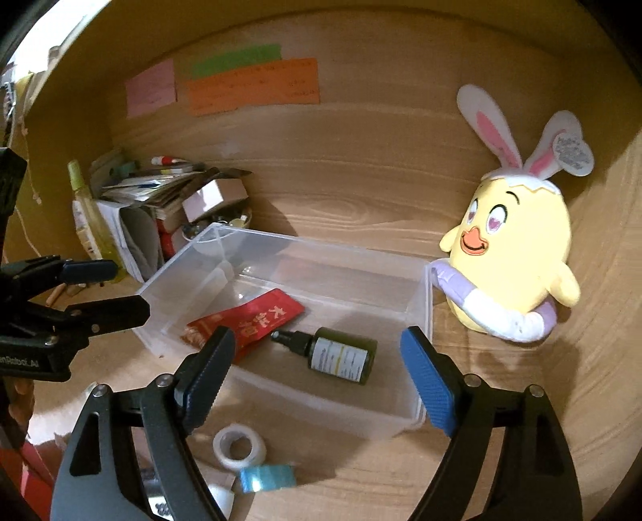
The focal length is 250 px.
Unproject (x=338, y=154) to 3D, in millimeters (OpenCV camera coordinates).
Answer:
(28, -145, 300)

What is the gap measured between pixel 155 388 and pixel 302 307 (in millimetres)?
220

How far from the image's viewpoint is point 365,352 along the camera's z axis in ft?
0.609

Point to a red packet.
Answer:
[249,321]

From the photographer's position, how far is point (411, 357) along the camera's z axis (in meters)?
0.100

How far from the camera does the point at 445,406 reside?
0.063m

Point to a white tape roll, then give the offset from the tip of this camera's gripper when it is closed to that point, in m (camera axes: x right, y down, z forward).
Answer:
(239, 447), offset (-0.065, 0.115, 0.030)

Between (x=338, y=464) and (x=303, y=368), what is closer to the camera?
(x=338, y=464)

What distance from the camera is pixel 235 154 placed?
33.4 cm

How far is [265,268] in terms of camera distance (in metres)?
0.304

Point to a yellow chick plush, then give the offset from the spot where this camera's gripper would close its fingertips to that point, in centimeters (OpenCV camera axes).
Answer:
(514, 249), offset (17.0, -5.1, 3.4)

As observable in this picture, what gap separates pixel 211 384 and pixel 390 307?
0.761 feet

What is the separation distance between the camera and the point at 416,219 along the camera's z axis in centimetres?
32.2

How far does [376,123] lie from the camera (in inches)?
10.25

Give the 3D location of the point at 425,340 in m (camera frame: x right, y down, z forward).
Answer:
(0.047, 0.032, 0.096)

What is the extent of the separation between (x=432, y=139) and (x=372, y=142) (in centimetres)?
7.7

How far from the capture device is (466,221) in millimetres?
233

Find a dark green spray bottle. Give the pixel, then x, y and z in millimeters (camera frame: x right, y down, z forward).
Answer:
(337, 353), at (17, 69, 187)

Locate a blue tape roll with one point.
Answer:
(267, 477)

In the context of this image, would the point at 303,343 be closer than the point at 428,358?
No

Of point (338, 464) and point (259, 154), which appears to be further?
point (259, 154)

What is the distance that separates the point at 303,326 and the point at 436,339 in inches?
5.84

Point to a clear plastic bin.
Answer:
[417, 321]
